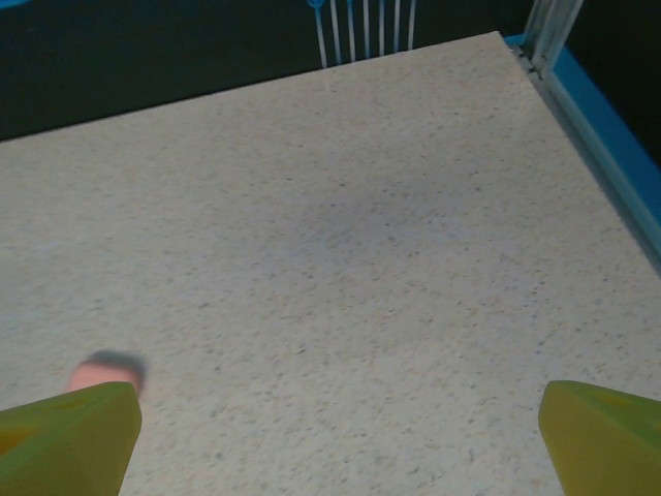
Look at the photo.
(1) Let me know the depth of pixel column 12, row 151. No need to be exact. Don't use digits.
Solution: Fifty centimetres.
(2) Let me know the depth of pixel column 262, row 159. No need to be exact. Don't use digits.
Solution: Forty-five centimetres.
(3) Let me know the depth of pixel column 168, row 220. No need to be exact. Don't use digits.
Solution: Forty-two centimetres.
